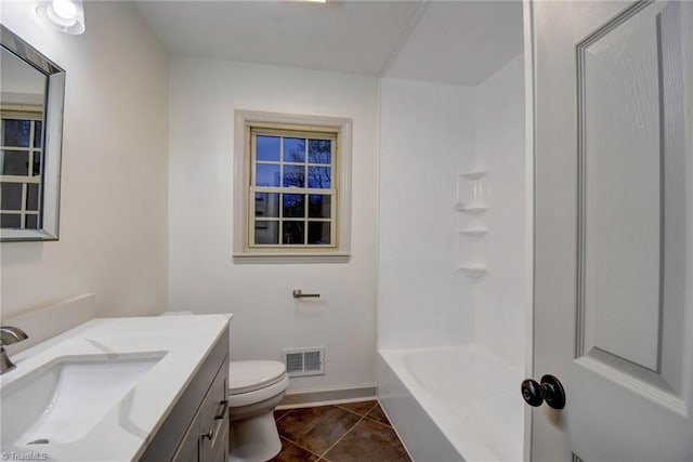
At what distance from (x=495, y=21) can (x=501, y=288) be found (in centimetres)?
166

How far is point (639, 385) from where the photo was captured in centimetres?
48

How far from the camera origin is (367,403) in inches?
87.1

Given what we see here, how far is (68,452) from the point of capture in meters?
0.49

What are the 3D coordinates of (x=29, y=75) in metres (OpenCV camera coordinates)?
(-0.99, -0.49, 0.93)

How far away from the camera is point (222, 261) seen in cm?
208

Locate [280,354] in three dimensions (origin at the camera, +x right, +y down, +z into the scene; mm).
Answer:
(-473, 891, 2145)

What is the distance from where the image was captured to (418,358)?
218cm

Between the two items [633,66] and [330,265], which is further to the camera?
[330,265]

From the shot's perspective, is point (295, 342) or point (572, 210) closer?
point (572, 210)

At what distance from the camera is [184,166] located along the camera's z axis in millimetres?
2037

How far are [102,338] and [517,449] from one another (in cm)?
205

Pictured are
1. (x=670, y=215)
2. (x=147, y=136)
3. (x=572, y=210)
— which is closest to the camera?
(x=670, y=215)

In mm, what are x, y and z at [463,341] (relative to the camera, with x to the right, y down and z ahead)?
(938, 881, 2371)

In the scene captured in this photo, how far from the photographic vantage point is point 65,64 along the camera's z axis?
1082 mm

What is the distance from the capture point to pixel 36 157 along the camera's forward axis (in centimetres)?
94

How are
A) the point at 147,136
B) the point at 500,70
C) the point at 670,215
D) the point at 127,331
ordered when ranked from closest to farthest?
1. the point at 670,215
2. the point at 127,331
3. the point at 147,136
4. the point at 500,70

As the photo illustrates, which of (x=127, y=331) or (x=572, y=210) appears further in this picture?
(x=127, y=331)

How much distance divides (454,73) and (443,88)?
17 cm

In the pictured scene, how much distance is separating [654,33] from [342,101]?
6.43 feet

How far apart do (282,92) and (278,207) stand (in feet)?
2.73

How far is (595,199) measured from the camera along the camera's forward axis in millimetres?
562

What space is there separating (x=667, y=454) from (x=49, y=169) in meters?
1.66
